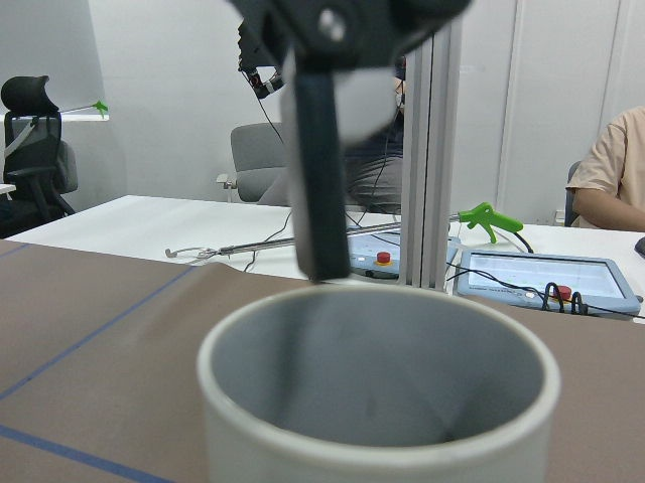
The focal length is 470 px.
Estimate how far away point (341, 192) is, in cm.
10.5
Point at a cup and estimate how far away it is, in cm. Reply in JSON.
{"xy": [333, 382], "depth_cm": 15.1}
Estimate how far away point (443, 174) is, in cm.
59.0
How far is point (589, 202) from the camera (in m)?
1.42
